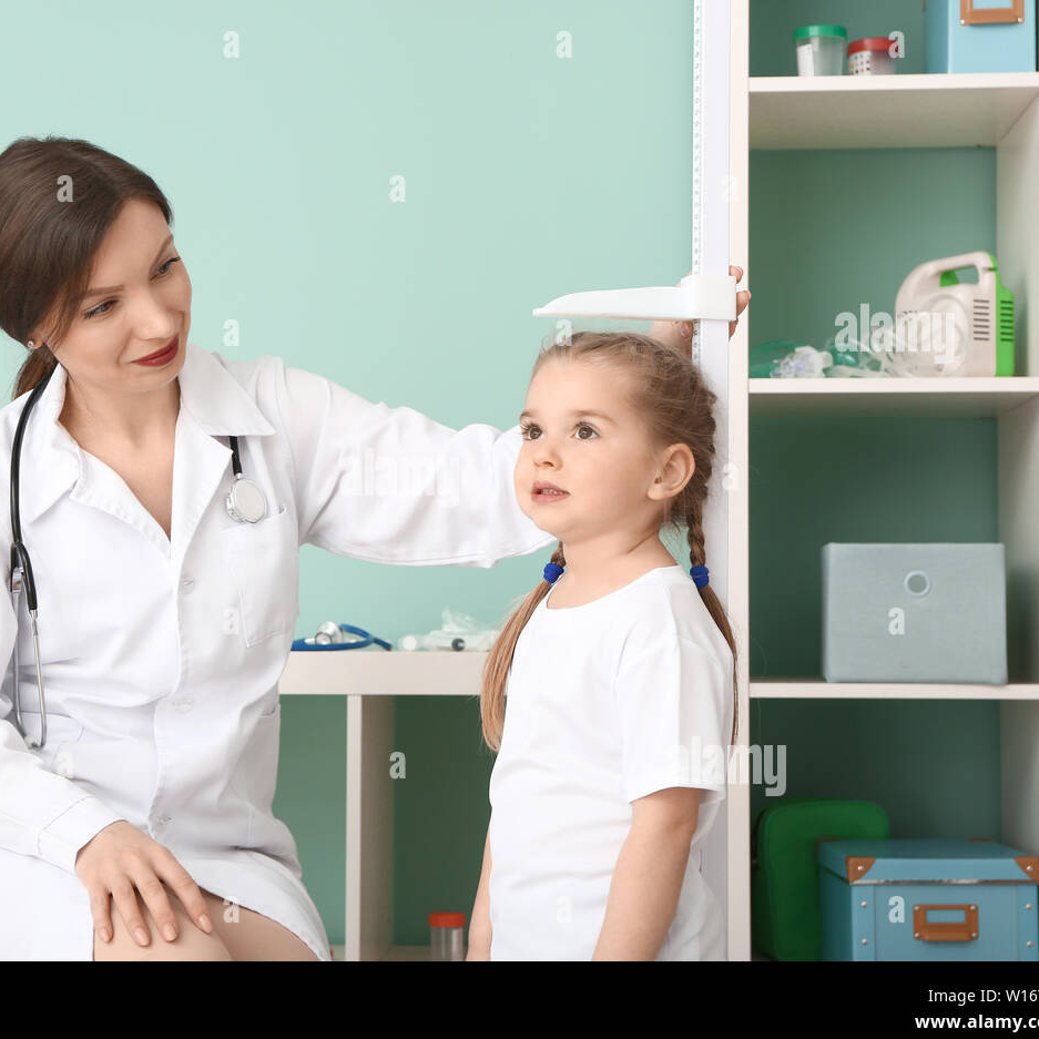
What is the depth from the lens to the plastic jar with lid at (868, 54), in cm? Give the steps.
Opposite edges: (846, 59), (896, 59)
Real size across the view ≈ 8.0 cm
Apparent size = 896 − 846 = 50 px
Focal length ≈ 1300 px
Depth = focal length × real size / apparent size = 1300 × 8.0 / 50 = 208.0 cm
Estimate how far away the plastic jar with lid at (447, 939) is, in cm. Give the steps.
Opposite edges: (447, 911), (447, 961)
Real size across the view ≈ 7.8 cm
Apparent size = 961 − 911 = 50 px
Depth = focal length × real size / apparent size = 1300 × 7.8 / 50 = 202.8 cm
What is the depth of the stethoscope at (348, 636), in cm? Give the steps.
Opposite edges: (291, 646), (392, 645)
Real size across the view ≈ 16.4 cm
Apparent size = √((392 − 291)² + (646 − 645)²) = 101 px
Depth = focal length × real size / apparent size = 1300 × 16.4 / 101 = 211.1 cm
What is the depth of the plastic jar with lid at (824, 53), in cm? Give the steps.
Opposite edges: (794, 44), (847, 44)
Real size across the view ≈ 8.6 cm
Apparent size = 847 − 794 = 53 px
Depth = focal length × real size / apparent size = 1300 × 8.6 / 53 = 210.9 cm
